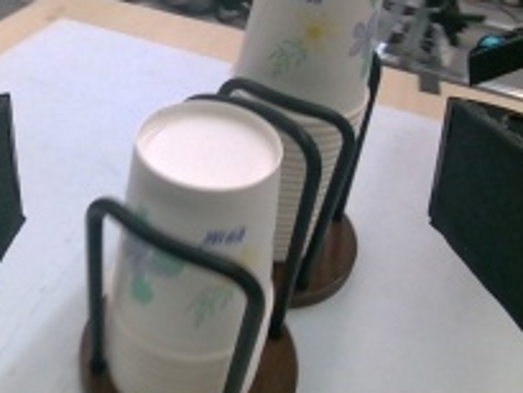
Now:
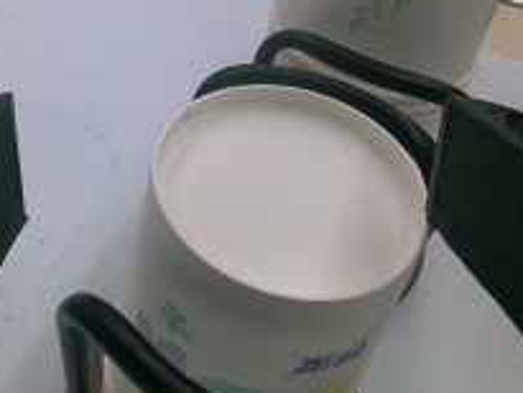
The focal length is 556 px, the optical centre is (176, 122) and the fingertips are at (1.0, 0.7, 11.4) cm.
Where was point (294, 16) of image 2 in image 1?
[242, 71]
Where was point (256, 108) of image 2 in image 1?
[200, 115]
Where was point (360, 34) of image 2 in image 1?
[279, 79]
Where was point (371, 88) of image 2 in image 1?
[286, 112]
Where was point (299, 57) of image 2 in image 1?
[244, 95]
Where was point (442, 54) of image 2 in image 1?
[329, 93]
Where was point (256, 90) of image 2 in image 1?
[200, 104]
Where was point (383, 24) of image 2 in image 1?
[291, 73]
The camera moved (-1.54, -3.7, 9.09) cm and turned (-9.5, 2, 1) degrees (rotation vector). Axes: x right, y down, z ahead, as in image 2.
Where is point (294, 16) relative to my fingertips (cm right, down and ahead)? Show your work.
Same point in image 1: (242, 71)
Lens distortion: small
Corrected for the turn = (242, 71) rotated by (9.5, -2, -1) degrees = (222, -25)
Disparity in x = 222 − 294 = -72 px
Pixels from centre = 222 − 176 = 46 px
Depth = (focal length × move right − pixels from centre × move ahead) / disparity = (556 × (-1.54) − 46 × 9.09) / (-72) = (-856.24 − 418.14) / (-72) = -1274.38 / (-72) = 17.7 cm
Right of the camera = (x − centre x) × depth / focal length = (294 − 176) × 17.7 / 556 = 3.8 cm
Down from the camera = (y − centre y) × depth / focal length = (16 − 122) × 17.7 / 556 = -3.4 cm
From the fingertips = (right, down, depth) − fingertips = (3.8, -3.4, 17.7) − (1.0, 0.7, 11.4) = (2.8, -4.1, 6.3) cm
Would the fingertips close on that exact spot? no
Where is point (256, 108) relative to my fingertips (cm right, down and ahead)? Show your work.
Same point in image 1: (200, 115)
Lens distortion: small
Corrected for the turn = (200, 115) rotated by (9.5, -2, -1) degrees = (180, 22)
Disparity in y = 22 − 108 = -86 px
Pixels from centre = 22 − 122 = -100 px
Depth = (focal length × move down − pixels from centre × move ahead) / disparity = (556 × (-3.7) − (-100) × 9.09) / (-86) = (-2057.2 − (-909)) / (-86) = -1148.2 / (-86) = 13.4 cm
Right of the camera = (x − centre x) × depth / focal length = (256 − 176) × 13.4 / 556 = 1.9 cm
Down from the camera = (y − centre y) × depth / focal length = (108 − 122) × 13.4 / 556 = -0.3 cm
From the fingertips = (right, down, depth) − fingertips = (1.9, -0.3, 13.4) − (1.0, 0.7, 11.4) = (0.9, -1.0, 2.0) cm
Would the fingertips close on that exact spot? no
